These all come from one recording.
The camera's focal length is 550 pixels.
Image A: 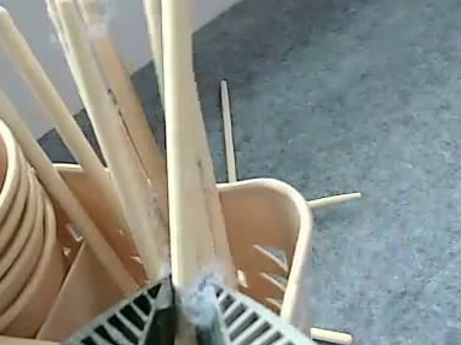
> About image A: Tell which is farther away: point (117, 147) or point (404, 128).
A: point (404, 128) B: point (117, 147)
A
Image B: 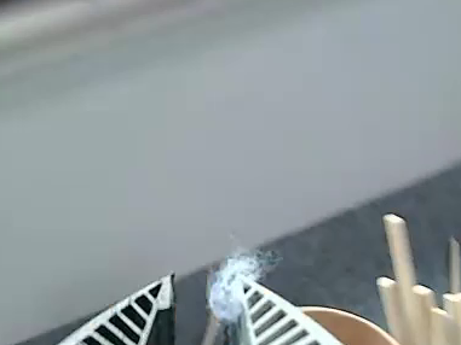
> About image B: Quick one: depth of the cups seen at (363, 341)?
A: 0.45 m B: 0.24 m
B
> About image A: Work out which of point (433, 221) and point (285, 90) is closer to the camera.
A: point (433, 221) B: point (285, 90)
A
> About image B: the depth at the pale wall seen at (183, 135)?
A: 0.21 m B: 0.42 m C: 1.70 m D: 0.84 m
B
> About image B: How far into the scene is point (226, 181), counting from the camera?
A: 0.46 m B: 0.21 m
A
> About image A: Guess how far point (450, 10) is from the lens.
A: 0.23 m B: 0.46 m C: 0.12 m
B
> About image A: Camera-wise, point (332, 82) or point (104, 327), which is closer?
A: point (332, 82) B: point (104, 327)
B
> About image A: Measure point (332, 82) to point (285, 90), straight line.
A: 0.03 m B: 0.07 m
A
